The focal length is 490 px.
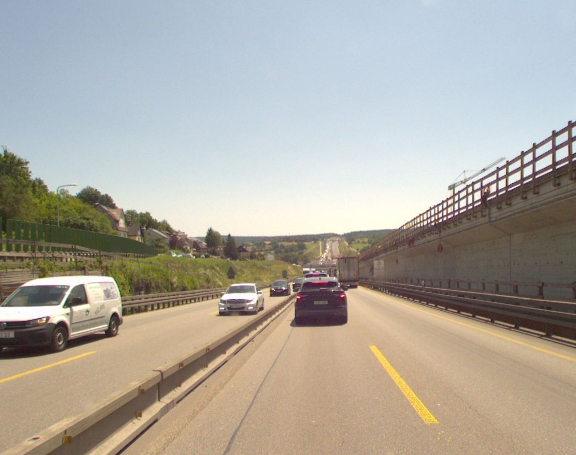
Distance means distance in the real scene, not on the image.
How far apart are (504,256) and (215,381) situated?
2024cm

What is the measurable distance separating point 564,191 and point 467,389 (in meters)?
12.1

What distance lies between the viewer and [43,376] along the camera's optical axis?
8.37 meters

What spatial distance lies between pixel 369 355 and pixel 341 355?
543mm

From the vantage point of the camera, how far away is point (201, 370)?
7.64m

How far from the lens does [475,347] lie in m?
9.87

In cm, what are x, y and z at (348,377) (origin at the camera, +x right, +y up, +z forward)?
(94, -227, 722)

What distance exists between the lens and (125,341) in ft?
42.3

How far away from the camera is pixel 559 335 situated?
12.5 m

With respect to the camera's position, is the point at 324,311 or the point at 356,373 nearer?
the point at 356,373

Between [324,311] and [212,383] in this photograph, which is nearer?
[212,383]

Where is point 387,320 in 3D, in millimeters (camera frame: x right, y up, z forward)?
(3599, -3298, 17057)

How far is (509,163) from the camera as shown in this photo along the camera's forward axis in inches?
807

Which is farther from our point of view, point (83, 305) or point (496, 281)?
point (496, 281)

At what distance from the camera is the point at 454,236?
29.6 m

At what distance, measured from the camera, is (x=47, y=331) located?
38.5 ft

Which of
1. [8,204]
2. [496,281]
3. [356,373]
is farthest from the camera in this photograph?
[8,204]

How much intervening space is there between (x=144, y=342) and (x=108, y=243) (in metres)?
21.8

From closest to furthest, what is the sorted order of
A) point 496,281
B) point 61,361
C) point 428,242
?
1. point 61,361
2. point 496,281
3. point 428,242

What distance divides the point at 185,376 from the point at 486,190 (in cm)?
2014

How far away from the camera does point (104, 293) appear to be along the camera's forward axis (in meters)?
14.3

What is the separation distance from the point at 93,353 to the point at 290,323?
23.8ft

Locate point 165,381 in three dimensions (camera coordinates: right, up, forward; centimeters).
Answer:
(-152, -192, 602)
